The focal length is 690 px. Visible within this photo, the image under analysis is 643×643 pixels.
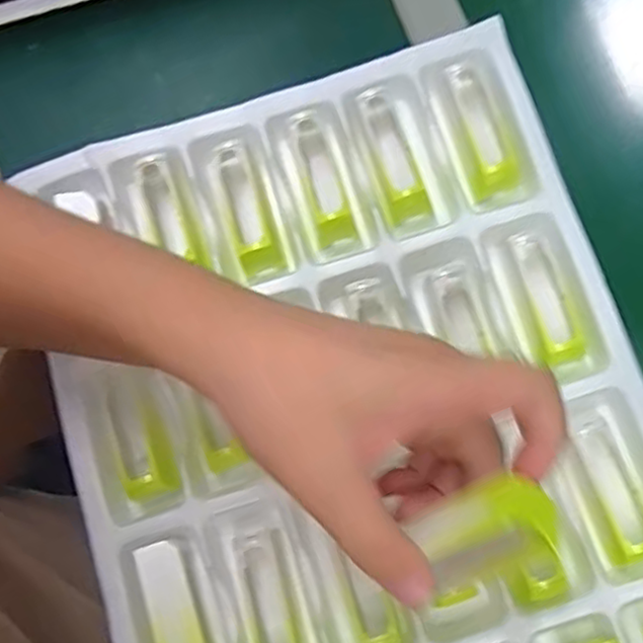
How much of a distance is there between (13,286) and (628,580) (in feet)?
1.085

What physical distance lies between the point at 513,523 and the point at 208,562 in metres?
0.197

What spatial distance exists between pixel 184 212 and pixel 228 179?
0.115 ft

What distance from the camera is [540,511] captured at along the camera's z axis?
0.230m

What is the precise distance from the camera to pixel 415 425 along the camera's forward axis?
0.243 metres

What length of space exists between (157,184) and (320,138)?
105 millimetres

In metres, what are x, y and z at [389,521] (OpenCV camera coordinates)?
(0.025, 0.074, 0.244)

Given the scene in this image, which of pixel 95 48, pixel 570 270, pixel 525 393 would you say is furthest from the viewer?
pixel 95 48

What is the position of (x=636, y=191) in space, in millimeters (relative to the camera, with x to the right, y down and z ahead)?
(251, -100, 550)

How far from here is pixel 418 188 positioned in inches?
16.37

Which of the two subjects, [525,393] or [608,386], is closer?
[525,393]

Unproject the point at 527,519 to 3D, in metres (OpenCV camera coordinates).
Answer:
(0.073, 0.070, 0.231)

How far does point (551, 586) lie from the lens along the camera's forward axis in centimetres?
34.2

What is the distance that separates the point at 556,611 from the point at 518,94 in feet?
0.985

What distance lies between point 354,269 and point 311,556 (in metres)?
0.167

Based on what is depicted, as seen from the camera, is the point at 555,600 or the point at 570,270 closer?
the point at 555,600

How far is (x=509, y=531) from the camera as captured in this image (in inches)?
9.23

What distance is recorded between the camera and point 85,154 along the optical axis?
447 millimetres

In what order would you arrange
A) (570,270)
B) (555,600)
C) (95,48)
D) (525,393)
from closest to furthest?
1. (525,393)
2. (555,600)
3. (570,270)
4. (95,48)

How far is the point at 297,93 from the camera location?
0.450 m

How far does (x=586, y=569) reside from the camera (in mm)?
346

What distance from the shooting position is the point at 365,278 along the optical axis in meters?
0.413

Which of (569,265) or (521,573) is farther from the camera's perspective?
(569,265)
